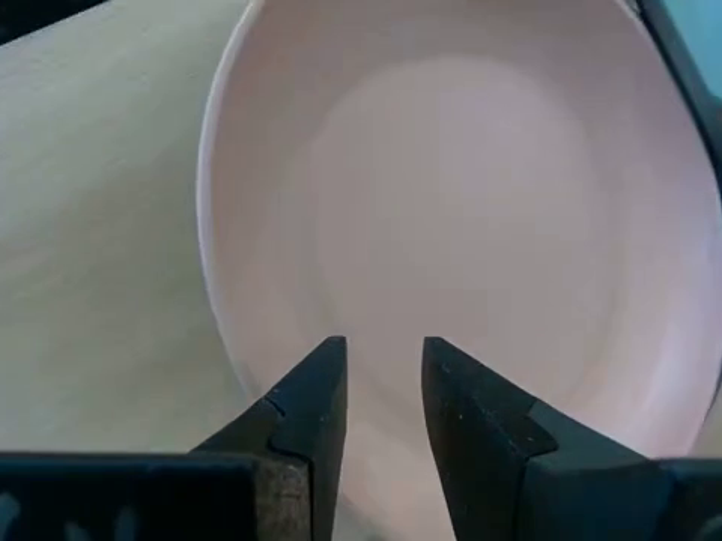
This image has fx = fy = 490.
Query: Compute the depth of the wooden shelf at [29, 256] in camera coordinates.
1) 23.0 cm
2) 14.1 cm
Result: 2
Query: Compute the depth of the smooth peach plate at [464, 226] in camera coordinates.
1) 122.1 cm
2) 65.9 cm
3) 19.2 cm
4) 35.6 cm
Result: 3
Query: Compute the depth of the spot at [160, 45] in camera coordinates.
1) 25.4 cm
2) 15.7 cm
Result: 2
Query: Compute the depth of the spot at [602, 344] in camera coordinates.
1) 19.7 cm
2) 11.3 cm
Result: 1
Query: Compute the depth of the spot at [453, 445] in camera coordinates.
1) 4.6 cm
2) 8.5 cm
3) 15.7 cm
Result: 2
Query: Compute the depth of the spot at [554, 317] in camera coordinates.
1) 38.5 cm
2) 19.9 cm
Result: 2
